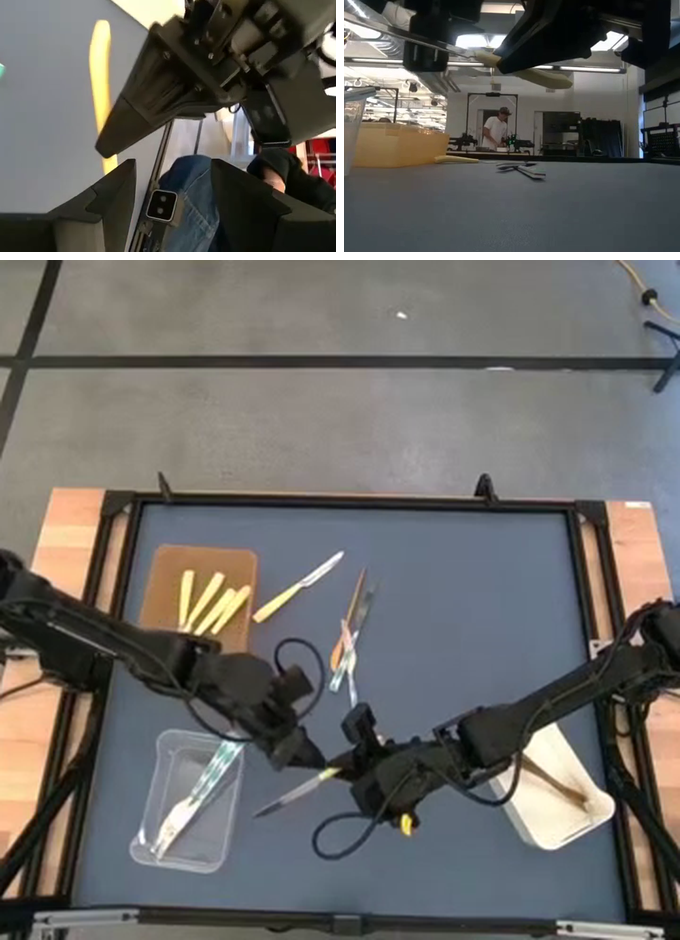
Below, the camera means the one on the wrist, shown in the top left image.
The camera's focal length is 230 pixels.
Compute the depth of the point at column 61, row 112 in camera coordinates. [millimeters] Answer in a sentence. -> The range from the camera to the point at column 61, row 112 is 235 millimeters.
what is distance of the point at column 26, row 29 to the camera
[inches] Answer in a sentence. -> The point at column 26, row 29 lies at roughly 8.2 inches from the camera.
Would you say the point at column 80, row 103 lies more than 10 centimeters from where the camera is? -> Yes.
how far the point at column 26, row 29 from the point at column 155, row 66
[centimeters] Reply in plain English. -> Straight-line distance, the point at column 26, row 29 to the point at column 155, row 66: 16.3 centimeters.
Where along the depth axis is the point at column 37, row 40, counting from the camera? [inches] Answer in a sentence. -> In this image, the depth of the point at column 37, row 40 is roughly 8.6 inches.
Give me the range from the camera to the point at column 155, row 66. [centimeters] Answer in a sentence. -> In camera coordinates, the point at column 155, row 66 has a depth of 13.2 centimeters.
